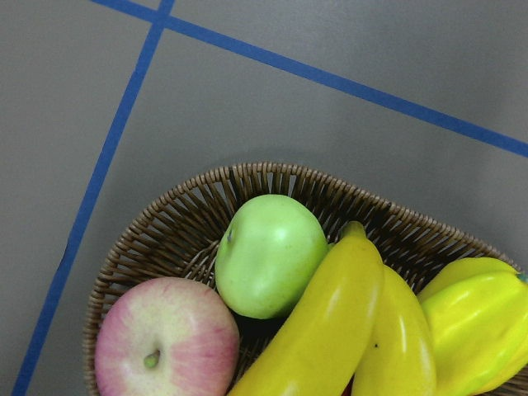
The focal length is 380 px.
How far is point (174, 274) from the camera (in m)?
0.274
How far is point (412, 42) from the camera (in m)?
0.288
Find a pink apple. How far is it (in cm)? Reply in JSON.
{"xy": [167, 340], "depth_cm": 20.2}
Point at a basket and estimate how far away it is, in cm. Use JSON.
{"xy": [171, 241], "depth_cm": 26.5}
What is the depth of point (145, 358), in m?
0.200
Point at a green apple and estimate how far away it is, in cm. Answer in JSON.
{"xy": [274, 245], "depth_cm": 21.3}
